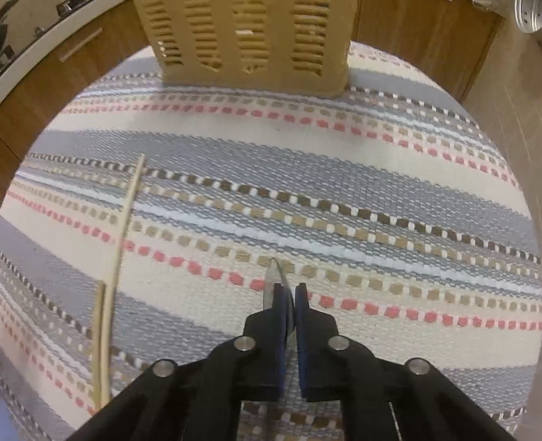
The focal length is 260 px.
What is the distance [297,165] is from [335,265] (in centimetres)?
7.1

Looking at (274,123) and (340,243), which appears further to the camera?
(274,123)

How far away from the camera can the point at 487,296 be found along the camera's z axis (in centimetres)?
12.2

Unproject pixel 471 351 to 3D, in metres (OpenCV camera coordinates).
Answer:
(0.123, 0.081, 0.110)

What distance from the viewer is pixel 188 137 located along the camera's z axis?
0.190 m

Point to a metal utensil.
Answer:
(276,277)

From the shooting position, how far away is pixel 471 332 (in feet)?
0.376

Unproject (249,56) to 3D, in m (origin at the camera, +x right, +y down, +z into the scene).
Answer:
(-0.019, -0.132, 0.179)

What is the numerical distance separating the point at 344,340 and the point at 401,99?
211mm

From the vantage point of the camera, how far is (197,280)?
14.4 cm

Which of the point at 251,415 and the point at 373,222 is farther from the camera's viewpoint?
the point at 373,222

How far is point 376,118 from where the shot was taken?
0.186 metres

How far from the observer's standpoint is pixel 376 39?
783 mm

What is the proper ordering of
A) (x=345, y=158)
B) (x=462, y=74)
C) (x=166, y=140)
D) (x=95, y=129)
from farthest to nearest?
(x=462, y=74) → (x=95, y=129) → (x=166, y=140) → (x=345, y=158)

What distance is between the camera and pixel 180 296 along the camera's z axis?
14.0 cm

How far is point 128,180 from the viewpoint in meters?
0.179

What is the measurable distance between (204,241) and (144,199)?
0.197 feet

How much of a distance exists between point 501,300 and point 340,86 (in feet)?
0.683
